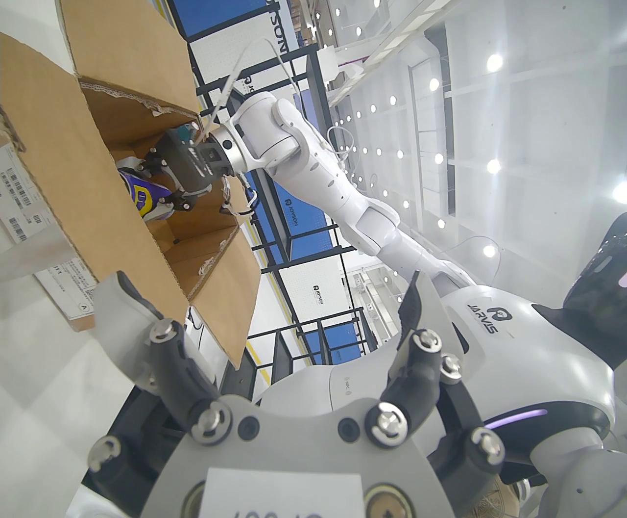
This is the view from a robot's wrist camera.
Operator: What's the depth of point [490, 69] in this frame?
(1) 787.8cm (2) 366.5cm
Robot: 2
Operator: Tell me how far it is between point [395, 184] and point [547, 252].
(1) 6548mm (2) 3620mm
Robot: 2
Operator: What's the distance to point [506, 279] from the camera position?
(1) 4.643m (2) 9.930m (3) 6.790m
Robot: 1
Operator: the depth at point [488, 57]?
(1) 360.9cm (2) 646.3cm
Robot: 1
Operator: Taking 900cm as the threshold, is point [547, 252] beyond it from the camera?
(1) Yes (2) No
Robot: 2
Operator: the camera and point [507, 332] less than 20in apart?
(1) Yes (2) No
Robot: 1
